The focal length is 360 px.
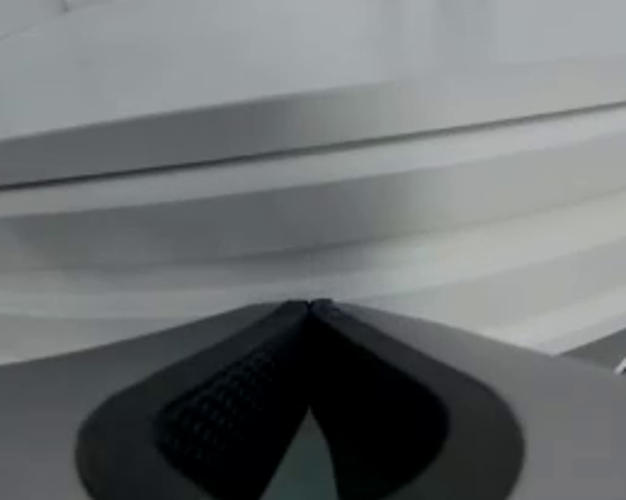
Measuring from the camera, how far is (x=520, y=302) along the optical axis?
0.129 m

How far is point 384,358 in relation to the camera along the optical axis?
0.086m

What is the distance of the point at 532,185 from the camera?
0.108 metres

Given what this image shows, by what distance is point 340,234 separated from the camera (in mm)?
111

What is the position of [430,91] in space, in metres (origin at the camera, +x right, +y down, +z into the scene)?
(0.033, -0.042, 0.091)

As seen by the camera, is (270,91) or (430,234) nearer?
(270,91)

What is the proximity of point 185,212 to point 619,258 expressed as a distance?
158mm

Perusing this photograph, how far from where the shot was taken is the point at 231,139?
3.79 inches

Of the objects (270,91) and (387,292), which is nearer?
(270,91)

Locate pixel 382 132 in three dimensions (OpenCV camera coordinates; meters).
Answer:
(0.020, -0.032, 0.097)

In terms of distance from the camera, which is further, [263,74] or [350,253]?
[350,253]

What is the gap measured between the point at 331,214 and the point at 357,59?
0.045m

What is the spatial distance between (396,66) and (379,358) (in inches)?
3.03

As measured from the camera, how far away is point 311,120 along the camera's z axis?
94 mm

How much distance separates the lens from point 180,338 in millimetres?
92

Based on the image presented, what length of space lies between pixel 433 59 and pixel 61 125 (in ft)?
0.381

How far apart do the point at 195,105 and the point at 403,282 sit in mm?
85

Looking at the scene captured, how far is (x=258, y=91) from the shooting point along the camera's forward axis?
9.4cm

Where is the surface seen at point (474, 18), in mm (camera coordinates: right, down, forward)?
(64, -85, 115)

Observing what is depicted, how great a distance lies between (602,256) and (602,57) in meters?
0.074

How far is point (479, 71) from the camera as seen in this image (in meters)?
0.089
